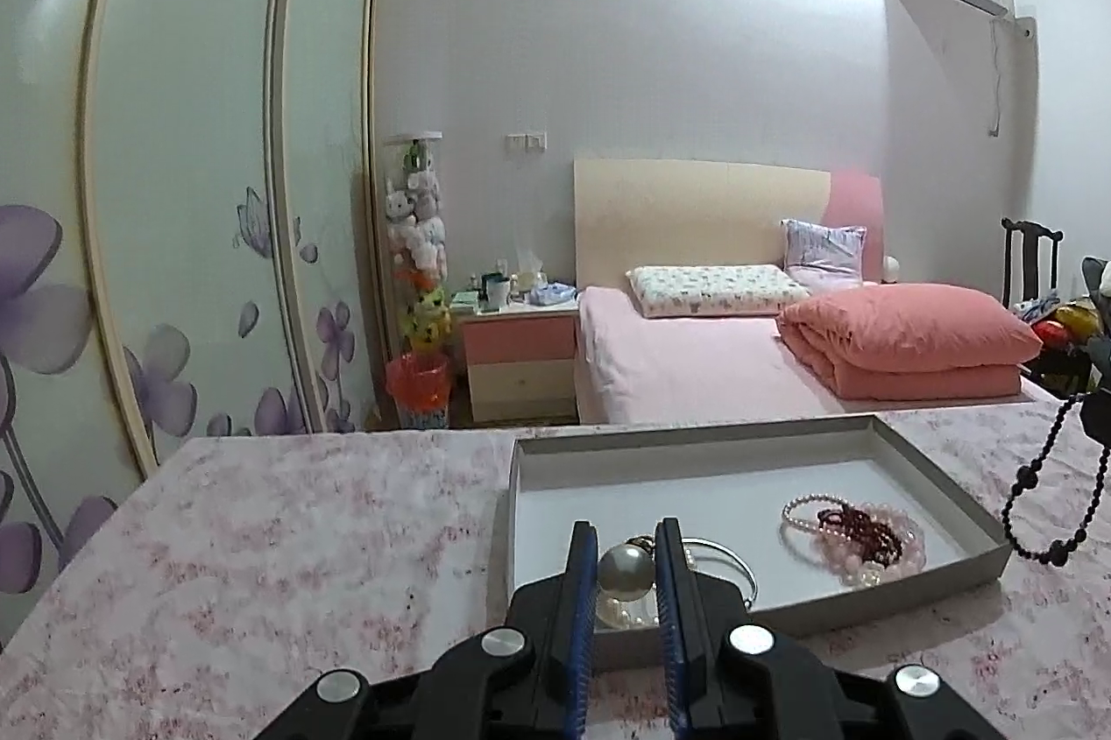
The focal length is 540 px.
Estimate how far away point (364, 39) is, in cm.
171.5
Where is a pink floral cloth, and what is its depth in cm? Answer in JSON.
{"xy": [265, 566], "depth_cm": 31.3}
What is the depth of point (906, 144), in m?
2.30
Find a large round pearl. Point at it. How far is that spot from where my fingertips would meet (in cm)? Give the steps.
Where the fingertips would meet: pixel (624, 543), depth: about 13.1 cm
Large round pearl: pixel (625, 569), depth: about 12.5 cm
Ahead = object depth - fingertip depth = 12.5 - 13.1 = -0.6 cm
Right of the fingertips: about 0.0 cm
Down from the fingertips: about 0.5 cm
Distance = sqrt(ahead^2 + right^2 + down^2) = sqrt((-0.6)^2 + 0.0^2 + 0.5^2) = 0.8 cm
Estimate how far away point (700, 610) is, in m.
0.08
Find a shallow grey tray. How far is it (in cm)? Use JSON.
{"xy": [726, 482], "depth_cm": 43.2}
